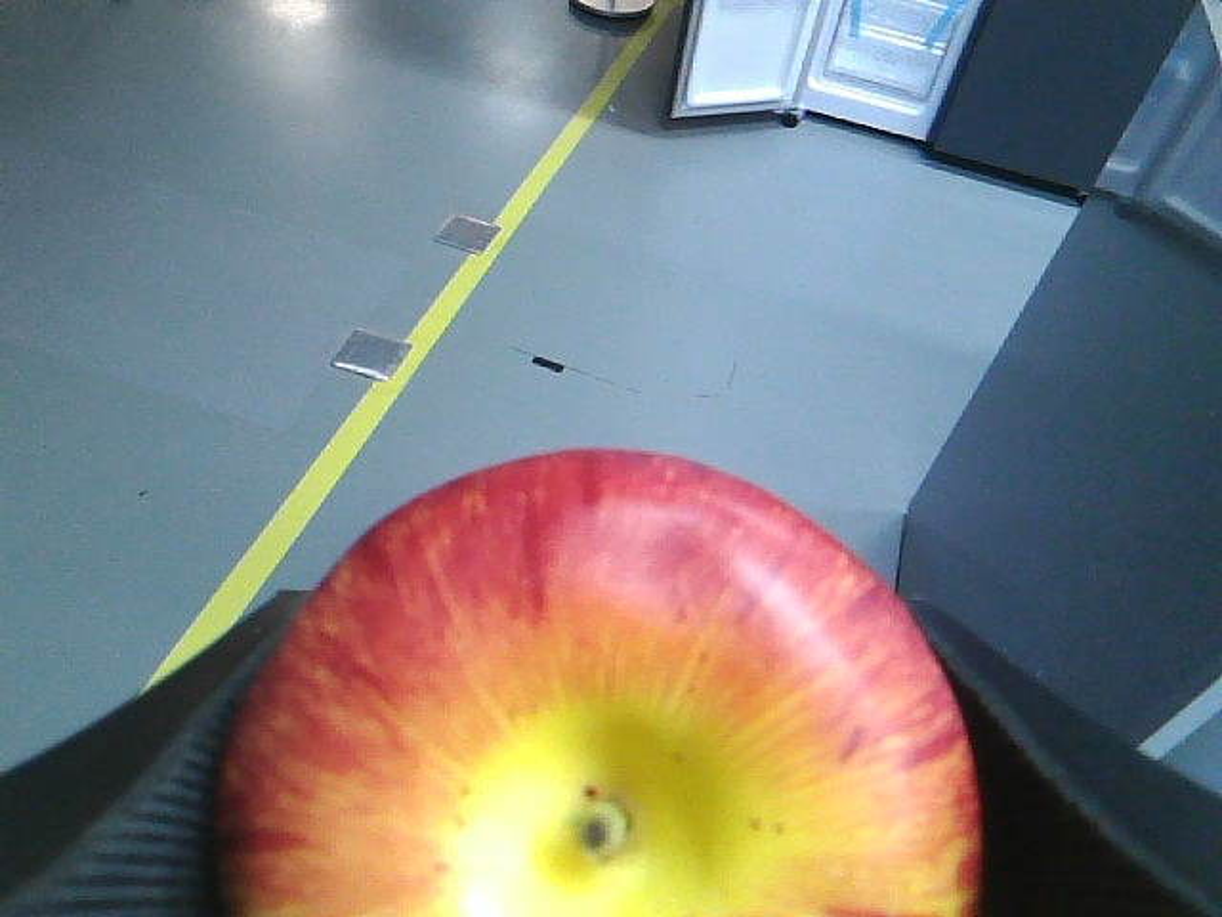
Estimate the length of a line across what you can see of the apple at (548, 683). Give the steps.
Real size ≈ 6.8 cm
Edges: (254, 683), (948, 683)
Size in the image = 948 − 254 = 694 px
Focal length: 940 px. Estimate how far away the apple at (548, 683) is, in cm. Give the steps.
Distance = focal length × real size ÷ size in the image = 940 × 6.8 ÷ 694 = 9.2 cm
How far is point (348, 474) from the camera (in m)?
1.611
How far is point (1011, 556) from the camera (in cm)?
106.3
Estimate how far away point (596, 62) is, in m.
2.750
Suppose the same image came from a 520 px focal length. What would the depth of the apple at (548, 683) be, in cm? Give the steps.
Distance = focal length × real size ÷ size in the image = 520 × 6.8 ÷ 694 = 5.1 cm
